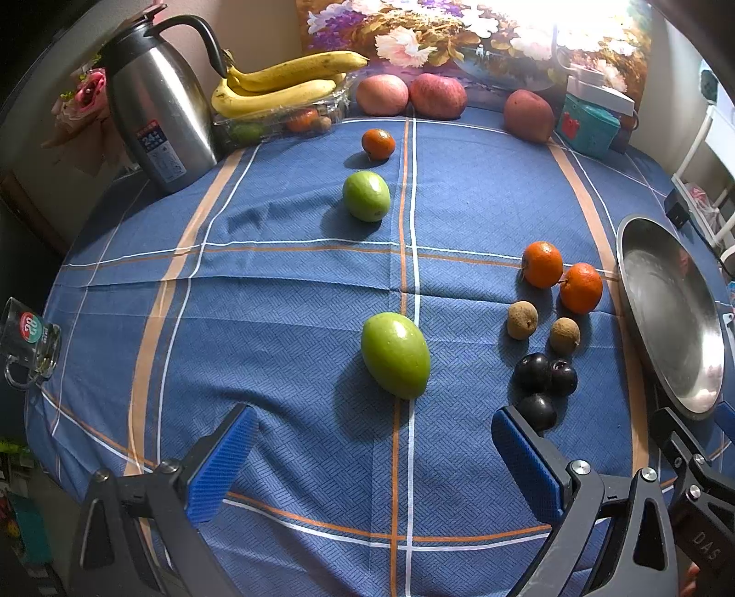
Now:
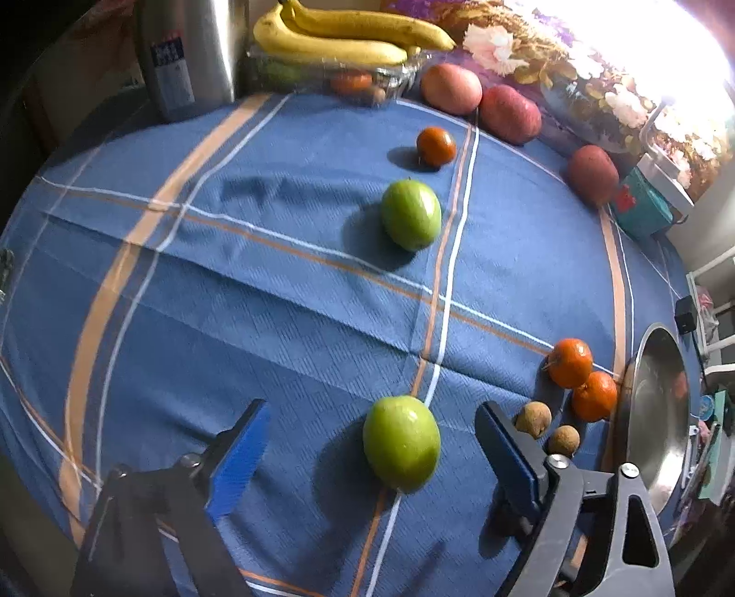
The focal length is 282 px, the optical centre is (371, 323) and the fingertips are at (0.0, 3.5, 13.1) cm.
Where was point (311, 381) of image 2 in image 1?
[319, 330]
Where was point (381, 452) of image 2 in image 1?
[379, 363]
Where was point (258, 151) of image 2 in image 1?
[247, 192]
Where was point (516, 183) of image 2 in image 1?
[457, 147]
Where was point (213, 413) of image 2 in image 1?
[248, 374]
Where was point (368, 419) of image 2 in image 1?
[363, 341]
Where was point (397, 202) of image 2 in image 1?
[352, 191]
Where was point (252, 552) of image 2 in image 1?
[292, 493]
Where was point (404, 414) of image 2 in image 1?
[388, 326]
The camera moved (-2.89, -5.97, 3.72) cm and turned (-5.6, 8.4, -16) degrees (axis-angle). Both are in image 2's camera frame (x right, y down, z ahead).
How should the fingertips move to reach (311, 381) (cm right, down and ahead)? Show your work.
Match in image 1: (319, 330)
Lens distortion: small
Corrected for the turn = (319, 330) rotated by (5.6, -8.4, 16) degrees = (279, 281)
Parallax in y = 281 − 381 = -100 px
Pixels from centre = 281 − 323 = -42 px
Depth = (focal length × move down − pixels from centre × move ahead) ÷ parallax = (282 × (-5.97) − (-42) × 3.72) ÷ (-100) = (-1683.54 − (-156.24)) ÷ (-100) = -1527.3 ÷ (-100) = 15.3 cm
Right of the camera ≈ -3.3 cm
Down from the camera ≈ 3.3 cm
From the fingertips = (right, down, depth) − fingertips = (-3.3, 3.3, 15.3) − (0.0, 3.5, 13.1) = (-3.3, -0.2, 2.2) cm
Between the fingers? no
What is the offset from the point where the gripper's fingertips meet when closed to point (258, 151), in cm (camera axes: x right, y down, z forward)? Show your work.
Match in image 1: (247, 192)
Lens distortion: noticeable, but triangulation still works here
Corrected for the turn = (247, 192) rotated by (5.6, -8.4, 16) degrees = (237, 106)
Parallax in y = 106 − 151 = -45 px
Pixels from centre = 106 − 323 = -217 px
Depth = (focal length × move down − pixels from centre × move ahead) ÷ parallax = (282 × (-5.97) − (-217) × 3.72) ÷ (-45) = (-1683.54 − (-807.24)) ÷ (-45) = -876.3 ÷ (-45) = 19.5 cm
Right of the camera ≈ -9.8 cm
Down from the camera ≈ -14.8 cm
From the fingertips = (right, down, depth) − fingertips = (-9.8, -14.8, 19.5) − (0.0, 3.5, 13.1) = (-9.8, -18.3, 6.4) cm
Between the fingers? no
